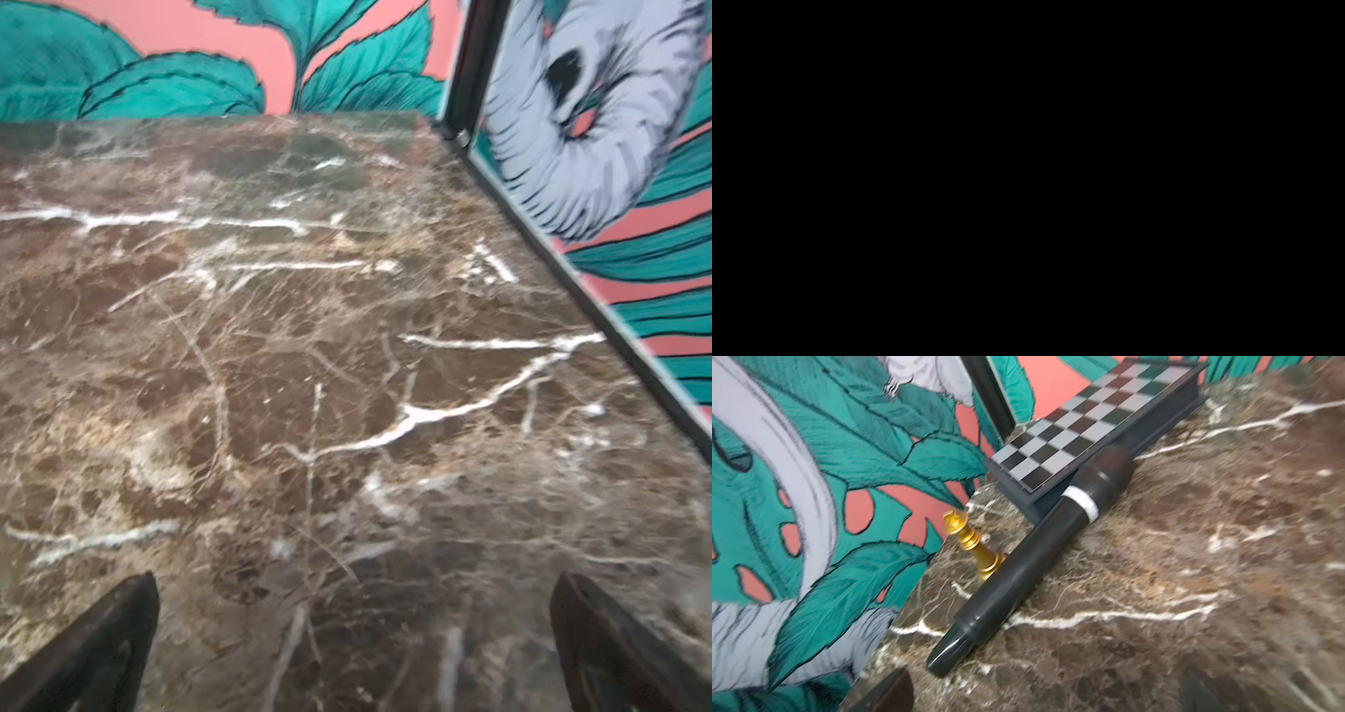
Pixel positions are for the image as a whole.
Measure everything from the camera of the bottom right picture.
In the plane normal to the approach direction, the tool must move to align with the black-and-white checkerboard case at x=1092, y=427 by 2.1 inches right and 1.6 inches up.
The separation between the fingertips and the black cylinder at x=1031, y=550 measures 5.2 inches.
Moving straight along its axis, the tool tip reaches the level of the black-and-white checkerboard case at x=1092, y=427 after 9.9 inches.
